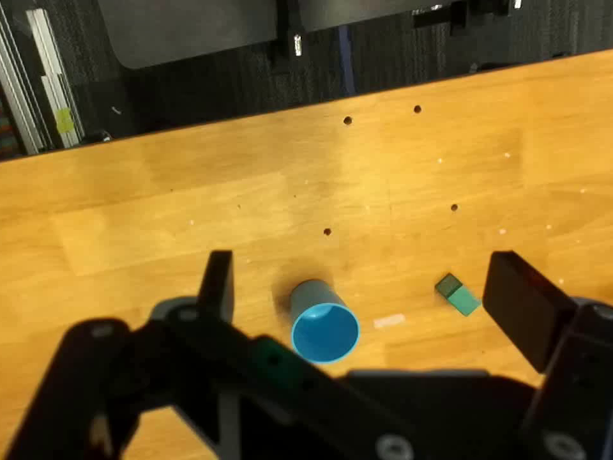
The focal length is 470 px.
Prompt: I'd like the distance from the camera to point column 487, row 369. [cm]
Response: The estimated depth of point column 487, row 369 from the camera is 67.4 cm.

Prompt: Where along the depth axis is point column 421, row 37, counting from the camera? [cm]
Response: The camera is separated from point column 421, row 37 by 123.2 cm.

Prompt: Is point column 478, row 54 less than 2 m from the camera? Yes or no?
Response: Yes.

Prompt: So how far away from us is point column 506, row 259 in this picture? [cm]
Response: The depth of point column 506, row 259 is 15.3 cm.

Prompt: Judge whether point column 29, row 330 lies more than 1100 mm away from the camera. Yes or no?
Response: No.

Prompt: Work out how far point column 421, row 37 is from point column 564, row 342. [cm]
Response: Measured point to point, point column 421, row 37 and point column 564, row 342 are 127.0 cm apart.

